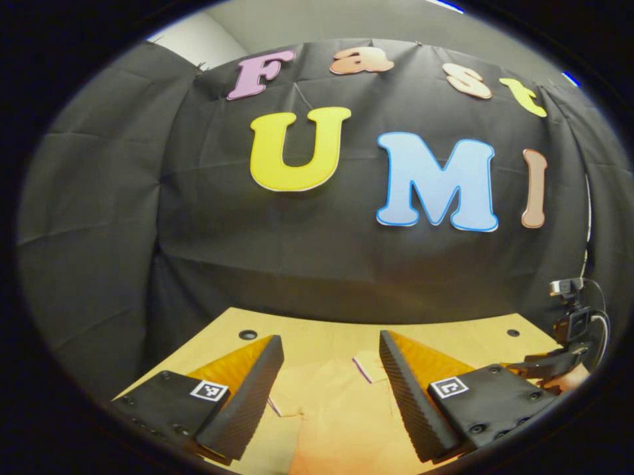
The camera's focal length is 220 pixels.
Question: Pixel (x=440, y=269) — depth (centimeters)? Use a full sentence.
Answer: Measured from the camera, pixel (x=440, y=269) is 57.9 centimetres away.

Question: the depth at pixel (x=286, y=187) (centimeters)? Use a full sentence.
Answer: The camera's distance to pixel (x=286, y=187) comes out to 66.1 centimetres.

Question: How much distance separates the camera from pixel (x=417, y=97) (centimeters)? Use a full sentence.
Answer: Pixel (x=417, y=97) has a depth from the camera of 53.0 centimetres.

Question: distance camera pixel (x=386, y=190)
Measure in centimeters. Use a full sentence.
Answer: Pixel (x=386, y=190) sits 60.6 centimetres from the camera.

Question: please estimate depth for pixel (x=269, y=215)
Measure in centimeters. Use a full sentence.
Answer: From the lens, pixel (x=269, y=215) is about 67.8 centimetres away.

